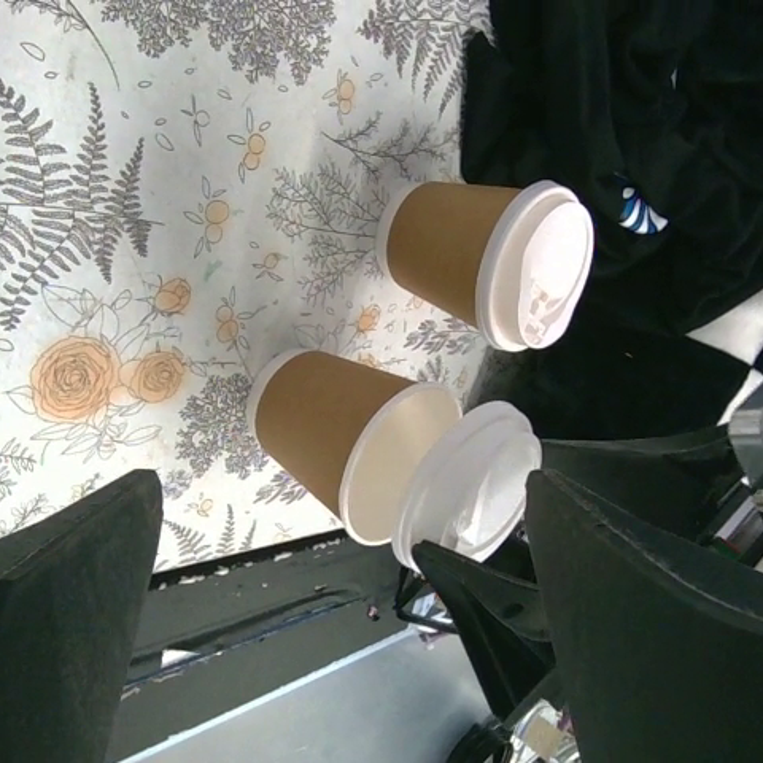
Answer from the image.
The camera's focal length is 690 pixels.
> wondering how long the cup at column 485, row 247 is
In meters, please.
Looks like 0.117 m.
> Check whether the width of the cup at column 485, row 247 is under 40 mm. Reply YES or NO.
NO
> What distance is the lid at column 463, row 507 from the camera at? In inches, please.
The camera is 11.7 in from the lid at column 463, row 507.
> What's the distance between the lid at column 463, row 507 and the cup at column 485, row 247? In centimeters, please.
Looks like 12.8 cm.
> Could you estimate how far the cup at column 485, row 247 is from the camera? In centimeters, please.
33.5 cm, roughly.
